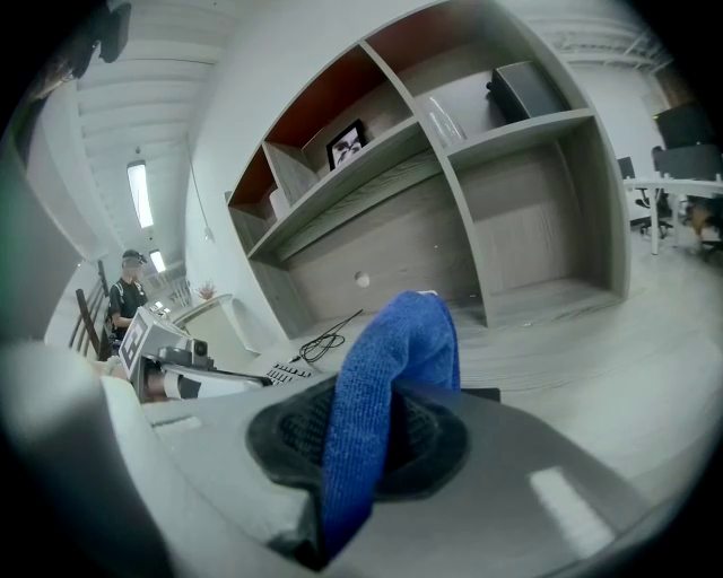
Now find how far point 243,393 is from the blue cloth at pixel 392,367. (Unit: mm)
72 mm
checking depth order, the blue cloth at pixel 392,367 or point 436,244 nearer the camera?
the blue cloth at pixel 392,367
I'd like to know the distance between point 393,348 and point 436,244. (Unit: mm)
341 mm
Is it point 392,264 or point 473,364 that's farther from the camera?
point 392,264
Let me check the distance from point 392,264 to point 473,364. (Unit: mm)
300 mm
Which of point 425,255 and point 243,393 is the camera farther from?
point 425,255
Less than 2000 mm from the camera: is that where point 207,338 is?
yes
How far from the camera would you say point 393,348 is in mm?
83 mm
